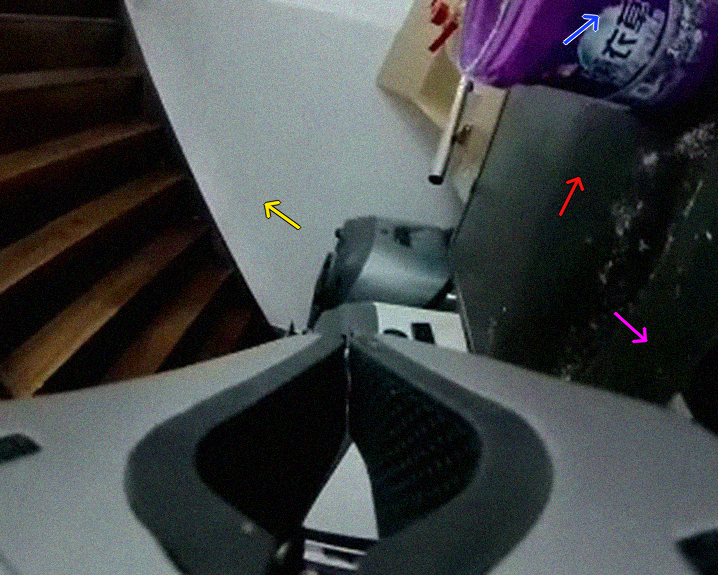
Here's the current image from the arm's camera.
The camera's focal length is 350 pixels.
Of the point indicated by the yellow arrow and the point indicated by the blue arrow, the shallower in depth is the point indicated by the blue arrow.
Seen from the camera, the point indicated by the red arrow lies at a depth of 0.33 m.
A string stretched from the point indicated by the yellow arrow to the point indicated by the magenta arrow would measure 1.68 m.
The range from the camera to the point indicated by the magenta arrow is 0.22 m.
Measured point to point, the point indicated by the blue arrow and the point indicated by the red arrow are 0.21 m apart.
